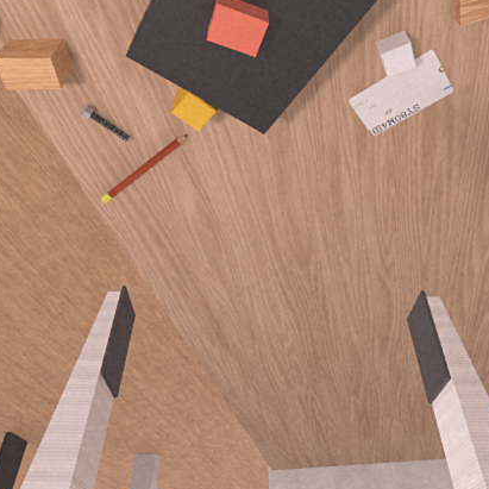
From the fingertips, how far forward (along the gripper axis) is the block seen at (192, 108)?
It's 28.0 centimeters.
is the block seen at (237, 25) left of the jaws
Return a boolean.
true
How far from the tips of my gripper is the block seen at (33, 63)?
35.2 centimeters from the fingertips.
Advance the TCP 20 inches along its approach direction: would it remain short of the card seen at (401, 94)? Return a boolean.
false
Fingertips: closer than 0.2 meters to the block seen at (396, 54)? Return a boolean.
false
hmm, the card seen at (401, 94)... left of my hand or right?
Right, that's it.
